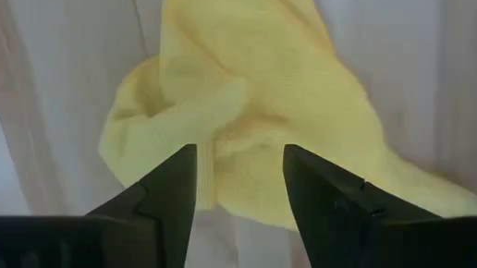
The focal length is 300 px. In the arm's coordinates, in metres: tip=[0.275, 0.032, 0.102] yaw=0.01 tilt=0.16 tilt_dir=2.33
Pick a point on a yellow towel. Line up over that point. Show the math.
Yellow towel: pixel (266, 92)
Spot straight below the gripper: (243, 102)
Error right in the image ≈ 0.016 m
Error up in the image ≈ 0.002 m
Image right, in the arm's axes = (cos(yaw), sin(yaw)) = (cos(0.01), sin(0.01)) = (1.000, 0.010)
Image up, in the arm's axes = (-sin(yaw), cos(yaw)) = (-0.010, 1.000)
Move = error right · image right + error up · image up = 0.016 · (1.000, 0.010) + 0.002 · (-0.010, 1.000) = (0.016, 0.002) m
Goal = tip + move = (0.275, 0.032) + (0.016, 0.002) = (0.291, 0.034) m
Length of the move = √(0.016² + 0.002²) = 0.016 m
Lined up already (within 0.02 m)? 0.016 < 0.02, so yes
